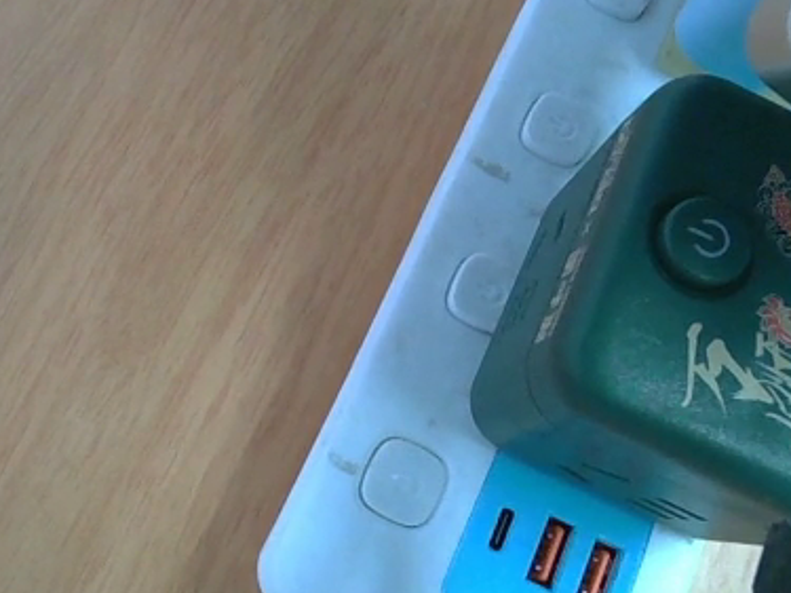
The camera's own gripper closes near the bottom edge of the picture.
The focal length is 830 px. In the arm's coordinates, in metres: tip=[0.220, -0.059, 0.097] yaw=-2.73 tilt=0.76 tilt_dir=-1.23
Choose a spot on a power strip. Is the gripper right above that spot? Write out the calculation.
Power strip: pixel (363, 539)
Spot straight below the gripper: (349, 553)
Offset right in the picture ≈ 0.002 m
Offset up in the picture ≈ 0.002 m
Picture right, in the arm's axes = (cos(yaw), sin(yaw)) = (cos(-2.73), sin(-2.73)) = (-0.916, -0.400)
Picture up, in the arm's axes = (-sin(yaw), cos(yaw)) = (0.400, -0.916)
Move = offset right × picture right + offset up × picture up = 0.002 × (-0.916, -0.400) + 0.002 × (0.400, -0.916) = (-0.001, -0.003) m
New position = tip + move = (0.220, -0.059) + (-0.001, -0.003) = (0.219, -0.062) m
Length of the move = √((-0.001)² + (-0.003)²) = 0.003 m
Lined up (within 0.02 m)? 0.003 < 0.02, so yes
